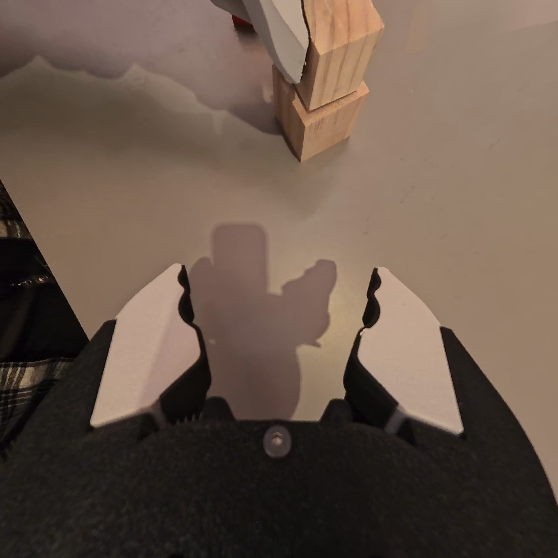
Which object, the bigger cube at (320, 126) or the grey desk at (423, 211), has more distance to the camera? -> grey desk
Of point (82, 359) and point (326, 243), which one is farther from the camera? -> point (326, 243)
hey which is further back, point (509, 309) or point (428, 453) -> point (509, 309)
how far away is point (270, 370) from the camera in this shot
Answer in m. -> 0.213
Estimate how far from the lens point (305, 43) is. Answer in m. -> 0.122
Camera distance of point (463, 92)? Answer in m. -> 0.209
